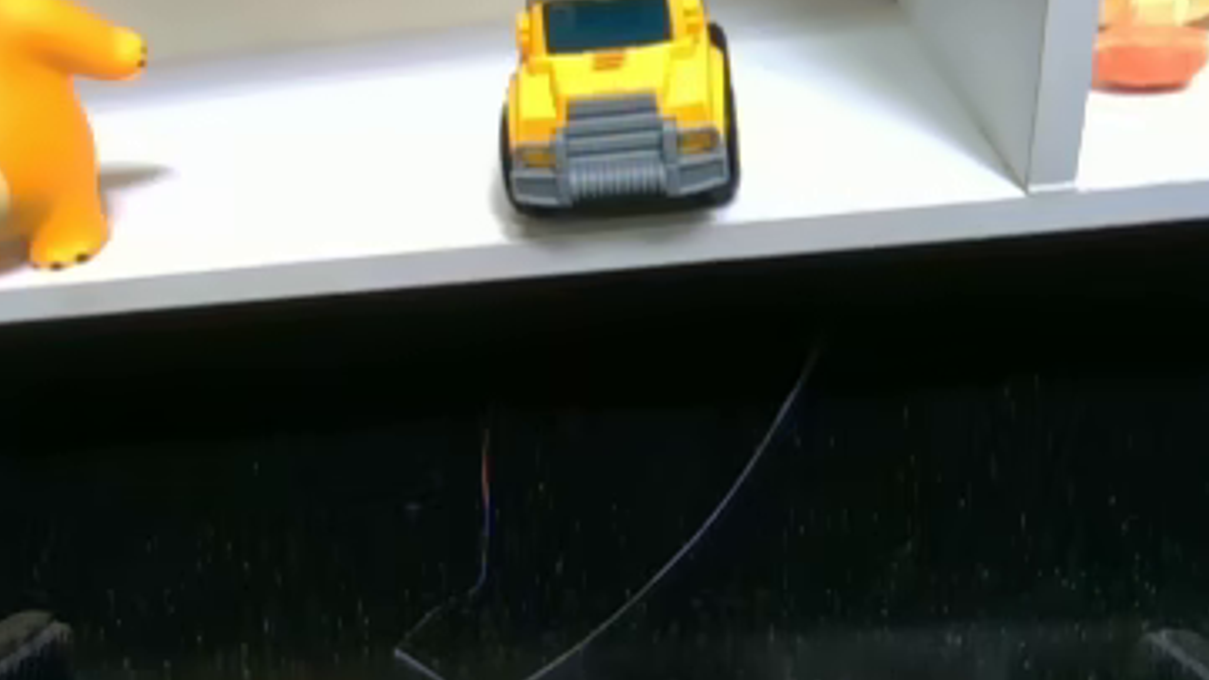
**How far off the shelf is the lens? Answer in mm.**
138

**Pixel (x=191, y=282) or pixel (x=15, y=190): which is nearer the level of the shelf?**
pixel (x=191, y=282)

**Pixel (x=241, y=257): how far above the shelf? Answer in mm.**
0

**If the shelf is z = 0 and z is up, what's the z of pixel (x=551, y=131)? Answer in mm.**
32

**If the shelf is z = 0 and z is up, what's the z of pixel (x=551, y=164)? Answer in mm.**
24

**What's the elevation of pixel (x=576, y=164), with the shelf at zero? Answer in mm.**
25

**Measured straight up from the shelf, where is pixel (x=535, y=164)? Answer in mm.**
25

